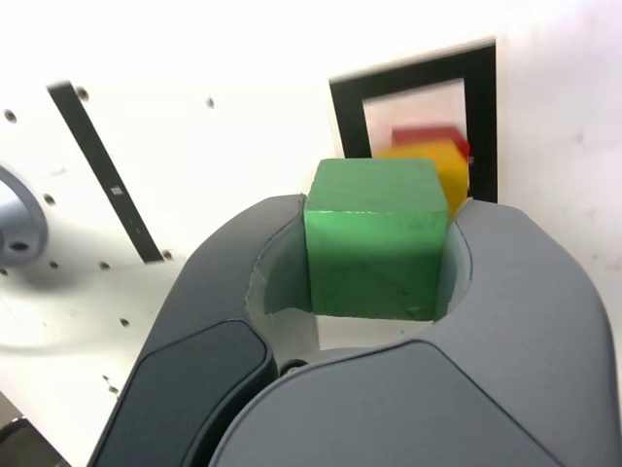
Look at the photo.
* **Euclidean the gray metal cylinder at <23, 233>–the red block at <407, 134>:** 12.3 in
